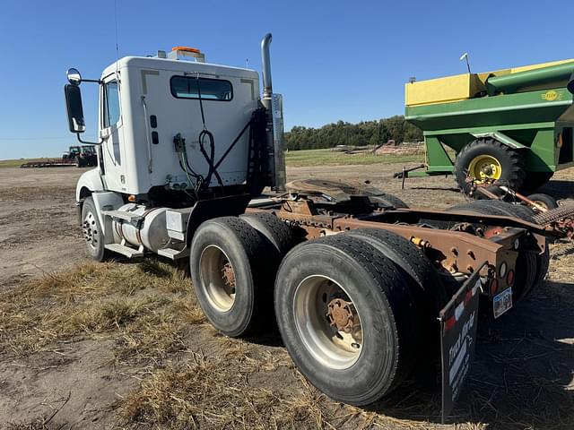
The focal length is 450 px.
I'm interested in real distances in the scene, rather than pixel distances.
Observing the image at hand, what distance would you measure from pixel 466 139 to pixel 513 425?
900 cm

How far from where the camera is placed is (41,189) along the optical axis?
20797 mm

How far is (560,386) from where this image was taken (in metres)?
2.80

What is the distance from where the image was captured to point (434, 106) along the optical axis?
405 inches

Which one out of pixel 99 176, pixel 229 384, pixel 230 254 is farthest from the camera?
pixel 99 176

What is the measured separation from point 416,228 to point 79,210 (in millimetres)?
5940

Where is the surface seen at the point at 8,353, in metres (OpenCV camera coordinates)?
(-2.29, 1.14, 3.66)

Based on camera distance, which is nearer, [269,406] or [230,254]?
[269,406]

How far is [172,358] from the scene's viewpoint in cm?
344

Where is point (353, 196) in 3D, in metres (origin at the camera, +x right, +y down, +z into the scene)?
(0.61, -0.17, 4.05)

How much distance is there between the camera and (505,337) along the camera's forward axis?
3.51m

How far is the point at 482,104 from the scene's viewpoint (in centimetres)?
951

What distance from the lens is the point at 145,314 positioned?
433cm

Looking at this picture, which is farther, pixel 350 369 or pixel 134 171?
pixel 134 171

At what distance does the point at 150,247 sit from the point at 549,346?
4159 millimetres

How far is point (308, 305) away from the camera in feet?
9.82

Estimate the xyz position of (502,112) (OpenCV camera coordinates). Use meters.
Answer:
(4.49, -2.14, 9.26)

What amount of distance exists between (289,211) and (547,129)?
7.47m

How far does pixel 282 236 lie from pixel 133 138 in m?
2.66

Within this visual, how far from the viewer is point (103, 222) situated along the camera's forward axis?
6188mm

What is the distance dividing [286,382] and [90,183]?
506 cm

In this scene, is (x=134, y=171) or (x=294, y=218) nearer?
(x=294, y=218)

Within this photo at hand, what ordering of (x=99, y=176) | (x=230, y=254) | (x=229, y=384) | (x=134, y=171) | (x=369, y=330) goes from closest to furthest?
(x=369, y=330) < (x=229, y=384) < (x=230, y=254) < (x=134, y=171) < (x=99, y=176)
